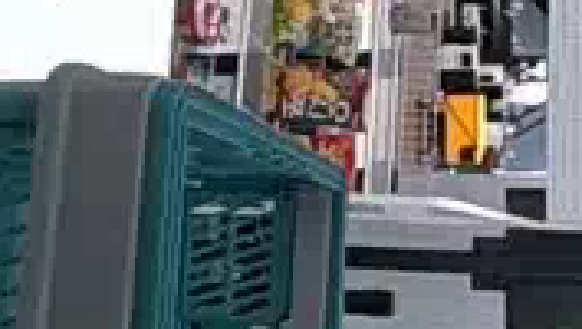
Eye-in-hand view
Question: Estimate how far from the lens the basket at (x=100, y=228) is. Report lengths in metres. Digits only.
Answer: 0.278

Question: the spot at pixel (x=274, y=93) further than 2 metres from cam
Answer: no

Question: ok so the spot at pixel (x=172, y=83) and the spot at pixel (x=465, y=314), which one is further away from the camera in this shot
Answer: spot at pixel (x=465, y=314)

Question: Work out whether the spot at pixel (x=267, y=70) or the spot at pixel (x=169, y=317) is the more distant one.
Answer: spot at pixel (x=267, y=70)

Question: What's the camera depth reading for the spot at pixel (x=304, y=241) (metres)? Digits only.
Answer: 0.559

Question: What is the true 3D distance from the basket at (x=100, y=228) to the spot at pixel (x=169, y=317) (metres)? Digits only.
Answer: 0.043

